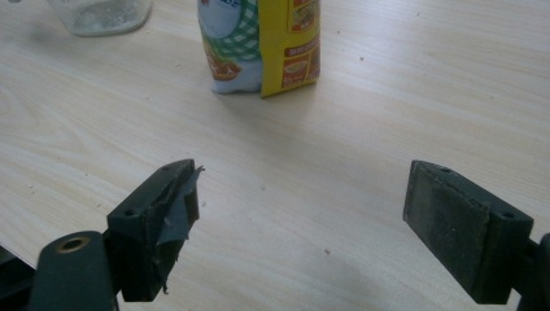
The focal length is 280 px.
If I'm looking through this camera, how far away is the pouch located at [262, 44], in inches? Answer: 6 inches from the camera.
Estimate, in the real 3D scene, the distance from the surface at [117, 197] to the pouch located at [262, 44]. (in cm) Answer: Just about 12 centimetres.
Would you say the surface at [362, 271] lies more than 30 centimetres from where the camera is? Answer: No
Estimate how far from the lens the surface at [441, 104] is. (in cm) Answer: Around 18 centimetres.
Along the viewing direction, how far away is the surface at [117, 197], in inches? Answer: Looks like 6 inches.
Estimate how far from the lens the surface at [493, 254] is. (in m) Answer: About 0.06 metres.
